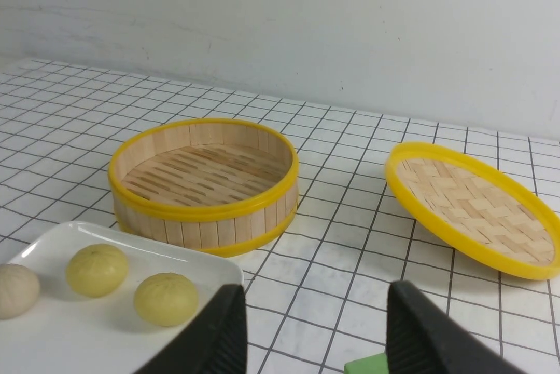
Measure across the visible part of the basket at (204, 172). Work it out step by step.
Real size ~ 20.4 cm
Edges: (110, 187), (297, 187)
Size in the image = 297 - 110 = 187 px
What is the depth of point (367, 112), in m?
0.844
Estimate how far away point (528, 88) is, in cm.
73.6
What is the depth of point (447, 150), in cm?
61.8
